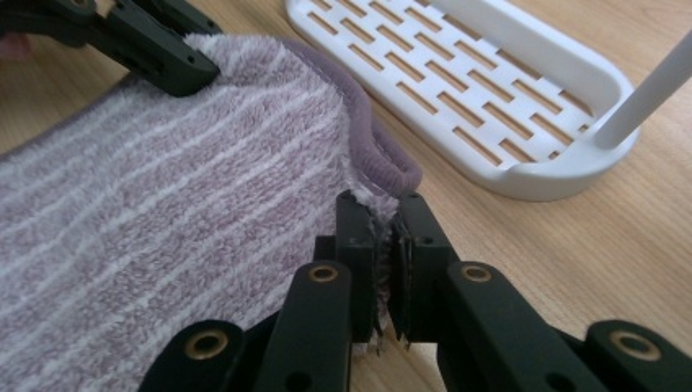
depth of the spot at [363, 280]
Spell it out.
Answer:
Eight centimetres.
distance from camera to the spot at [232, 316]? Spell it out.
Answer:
Nine centimetres.
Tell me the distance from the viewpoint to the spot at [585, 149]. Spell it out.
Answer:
Eleven centimetres.
